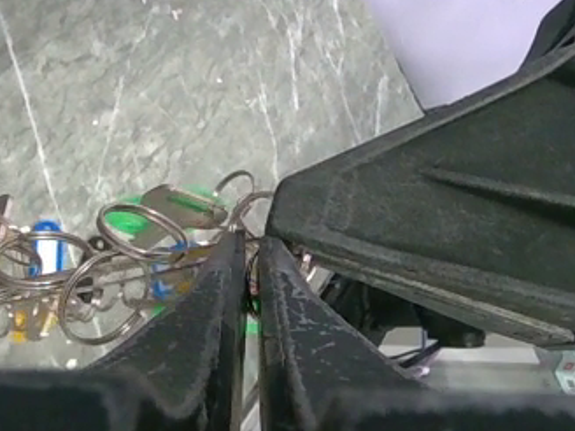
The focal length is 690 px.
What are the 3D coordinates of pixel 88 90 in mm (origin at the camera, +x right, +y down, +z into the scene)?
(-147, -93, 496)

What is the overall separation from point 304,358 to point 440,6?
30.03 inches

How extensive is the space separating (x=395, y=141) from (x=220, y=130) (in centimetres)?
44.4

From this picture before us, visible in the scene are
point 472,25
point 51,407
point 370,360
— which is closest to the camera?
point 51,407

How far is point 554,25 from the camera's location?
0.212m

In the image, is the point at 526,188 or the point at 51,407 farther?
the point at 526,188

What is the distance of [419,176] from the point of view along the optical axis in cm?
15.4

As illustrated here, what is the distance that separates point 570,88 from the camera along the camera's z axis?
16.1cm

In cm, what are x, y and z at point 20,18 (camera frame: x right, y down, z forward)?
(-18.7, -13.8, 46.2)

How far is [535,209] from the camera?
6.02 inches

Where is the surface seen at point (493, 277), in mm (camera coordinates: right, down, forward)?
(43, 13, 146)

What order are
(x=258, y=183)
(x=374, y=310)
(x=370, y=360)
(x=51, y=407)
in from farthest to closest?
(x=374, y=310)
(x=258, y=183)
(x=370, y=360)
(x=51, y=407)

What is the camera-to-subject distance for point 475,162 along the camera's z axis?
6.13 inches

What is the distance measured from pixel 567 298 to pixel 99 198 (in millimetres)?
401

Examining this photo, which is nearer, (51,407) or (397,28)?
(51,407)

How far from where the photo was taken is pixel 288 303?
0.104 meters

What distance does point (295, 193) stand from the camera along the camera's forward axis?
0.494 ft

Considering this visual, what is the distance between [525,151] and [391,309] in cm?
51.4

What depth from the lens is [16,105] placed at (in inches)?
17.90

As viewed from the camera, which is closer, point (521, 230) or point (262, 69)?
point (521, 230)

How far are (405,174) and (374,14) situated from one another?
0.719 meters

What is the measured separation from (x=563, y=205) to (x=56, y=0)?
433 millimetres

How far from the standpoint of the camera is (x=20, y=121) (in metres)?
0.455
